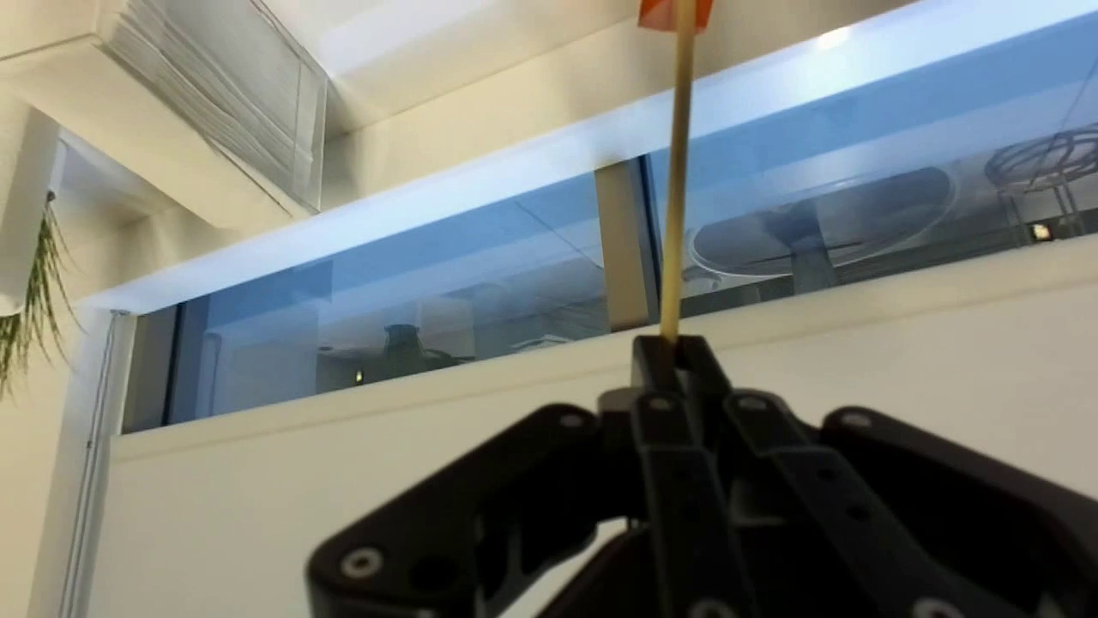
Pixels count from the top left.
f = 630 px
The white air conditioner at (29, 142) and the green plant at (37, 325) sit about 29.1 cm from each other.
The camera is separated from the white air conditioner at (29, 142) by 56.5 cm.
